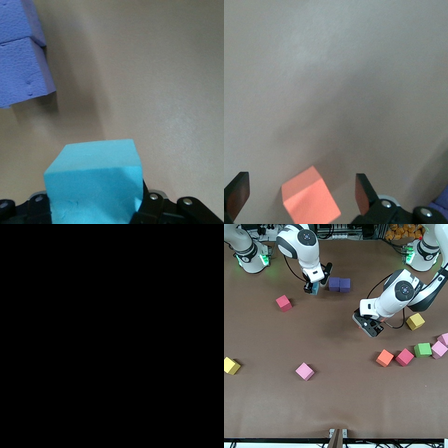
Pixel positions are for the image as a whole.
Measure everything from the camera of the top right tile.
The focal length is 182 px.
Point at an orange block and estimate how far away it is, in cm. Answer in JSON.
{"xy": [310, 195], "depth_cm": 23.9}
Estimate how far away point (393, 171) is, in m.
0.337
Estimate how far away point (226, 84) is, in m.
0.276
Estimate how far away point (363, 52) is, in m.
0.327
